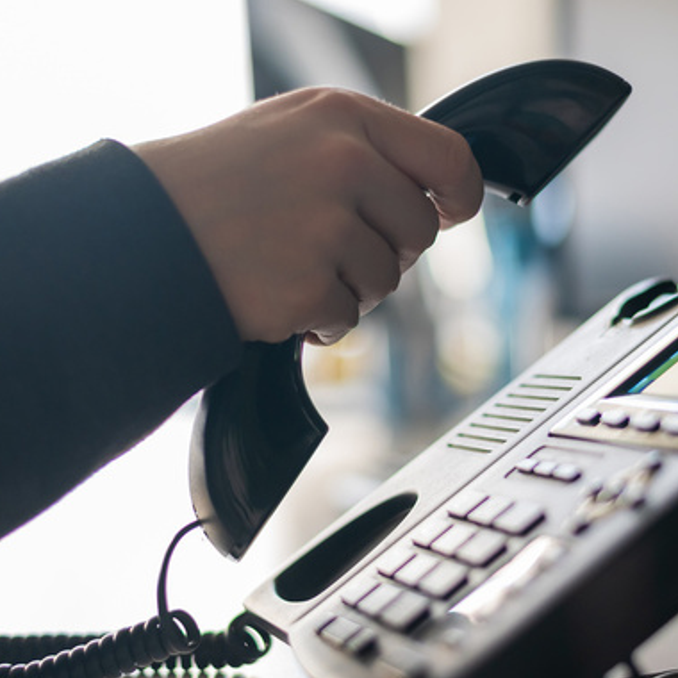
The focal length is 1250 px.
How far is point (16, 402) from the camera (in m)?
0.37
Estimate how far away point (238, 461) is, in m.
0.42
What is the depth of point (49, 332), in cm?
37.0
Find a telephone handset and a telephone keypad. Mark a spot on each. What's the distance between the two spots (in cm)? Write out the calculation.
Telephone handset: at (272, 377), depth ≈ 42.9 cm
Telephone keypad: at (425, 580), depth ≈ 32.3 cm
Offset in the image plane ≈ 7.1 cm
Depth offset = 42.9 - 32.3 = 10.6 cm
Distance = √(offset in the image plane² + depth offset²) = √(7.1² + 10.6²) = 12.8 cm
